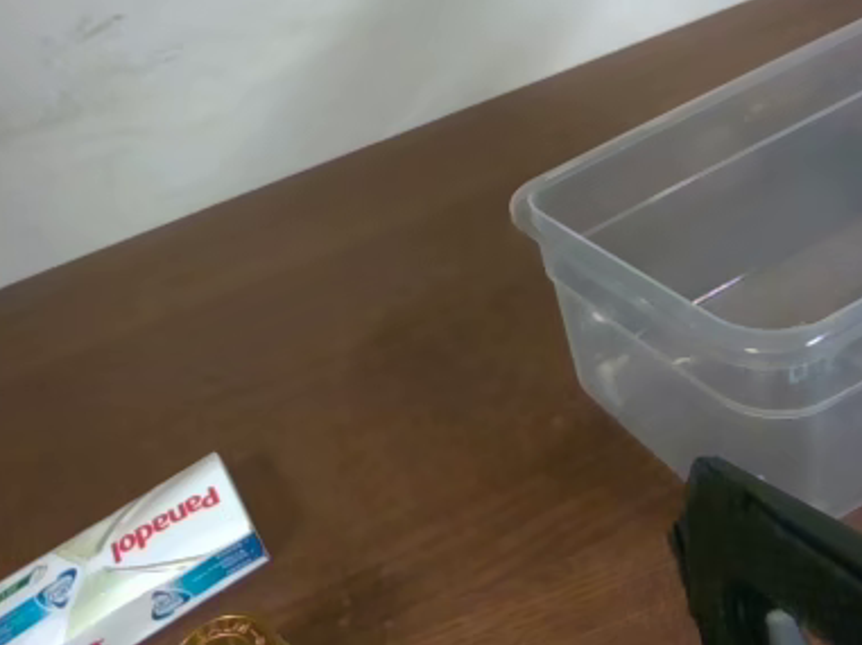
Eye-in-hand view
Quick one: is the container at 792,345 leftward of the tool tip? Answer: No
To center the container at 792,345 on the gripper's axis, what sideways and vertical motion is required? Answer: Right by 123 mm, then down by 37 mm
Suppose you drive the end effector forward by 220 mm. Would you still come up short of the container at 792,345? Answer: No
